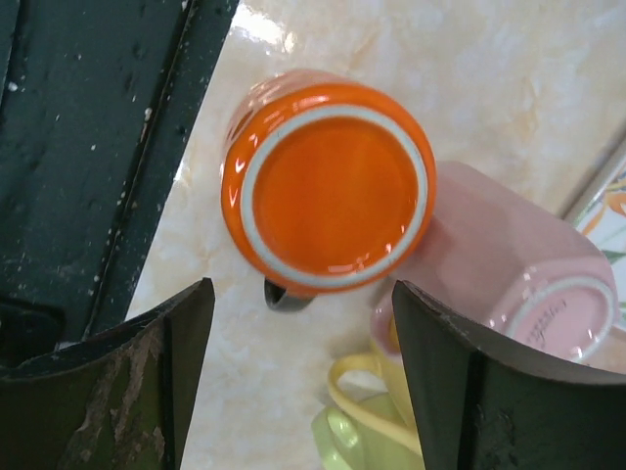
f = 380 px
Prompt: Give a pixel on the orange mug, and its distance along the optical axis in centimeters. It may not be in the frame, in which case answer unknown.
Response: (333, 186), 14.0 centimeters

Prompt: Where in the image do you see a pink mug, and how far from the camera (in centimeters)? It may not be in the frame, in which case answer unknown.
Response: (499, 264), 14.6 centimeters

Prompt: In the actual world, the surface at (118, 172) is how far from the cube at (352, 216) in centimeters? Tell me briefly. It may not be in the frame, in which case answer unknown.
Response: unknown

